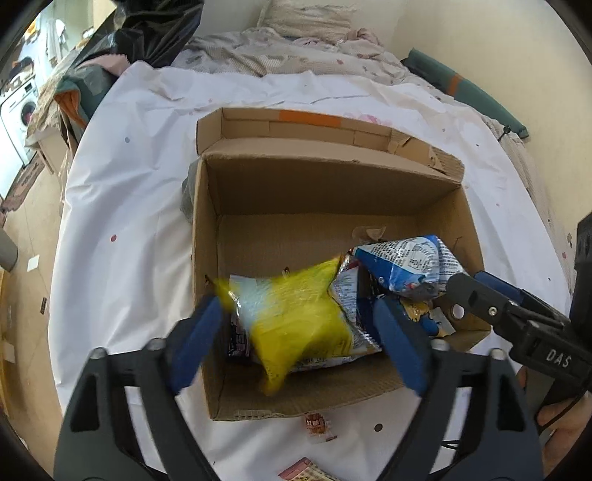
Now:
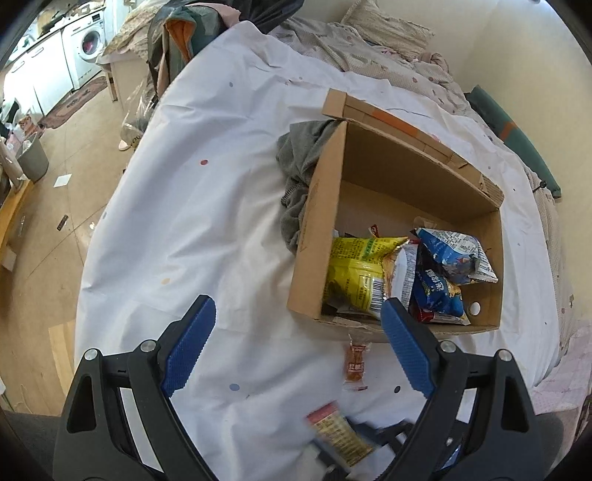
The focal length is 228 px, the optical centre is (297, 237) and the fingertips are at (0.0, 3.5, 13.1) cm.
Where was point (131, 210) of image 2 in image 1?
[65, 306]
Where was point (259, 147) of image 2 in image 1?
[165, 201]
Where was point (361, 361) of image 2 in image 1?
[319, 416]
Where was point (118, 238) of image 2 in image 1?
[65, 336]
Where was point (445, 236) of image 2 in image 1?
[387, 252]
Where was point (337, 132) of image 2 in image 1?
[197, 177]
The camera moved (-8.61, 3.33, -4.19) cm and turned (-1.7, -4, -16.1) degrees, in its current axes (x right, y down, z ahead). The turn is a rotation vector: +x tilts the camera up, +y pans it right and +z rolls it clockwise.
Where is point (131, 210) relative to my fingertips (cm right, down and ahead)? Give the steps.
Match in image 1: (65, 306)
Lens distortion: too large to triangulate
Depth ≈ 22.3 cm
Right of the camera ≈ -20.2 cm
Down from the camera ≈ -3.3 cm
From the fingertips = (right, down, depth) − fingertips = (-20.2, -3.3, 22.3) − (0.0, 3.5, 13.1) = (-20.2, -6.8, 9.2) cm
Is that point where the fingertips would close? no
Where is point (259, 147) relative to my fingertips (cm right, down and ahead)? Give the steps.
Match in image 1: (165, 201)
Lens distortion: too large to triangulate
Depth ≈ 32.9 cm
Right of the camera ≈ -5.7 cm
Down from the camera ≈ -13.8 cm
From the fingertips = (right, down, depth) − fingertips = (-5.7, -13.8, 32.9) − (0.0, 3.5, 13.1) = (-5.7, -17.3, 19.8) cm
Is that point where the fingertips would close? no
